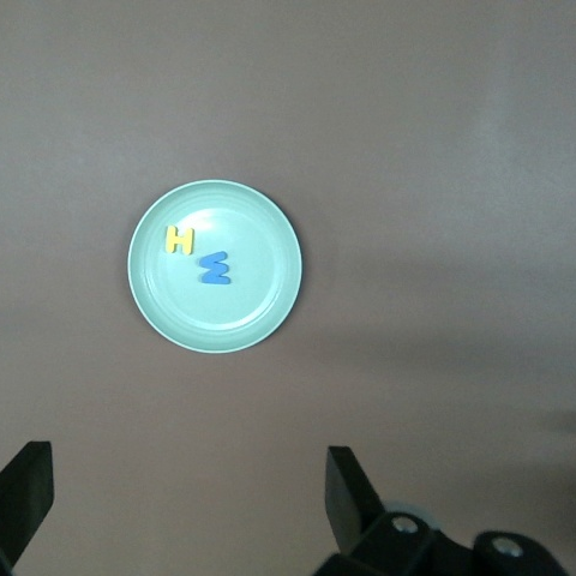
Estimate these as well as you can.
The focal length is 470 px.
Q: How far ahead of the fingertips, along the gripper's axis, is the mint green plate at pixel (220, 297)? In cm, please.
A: Estimated 39.7cm.
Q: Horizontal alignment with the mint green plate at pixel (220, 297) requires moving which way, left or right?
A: Right, that's it.
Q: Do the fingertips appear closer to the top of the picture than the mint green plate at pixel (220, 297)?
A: No.
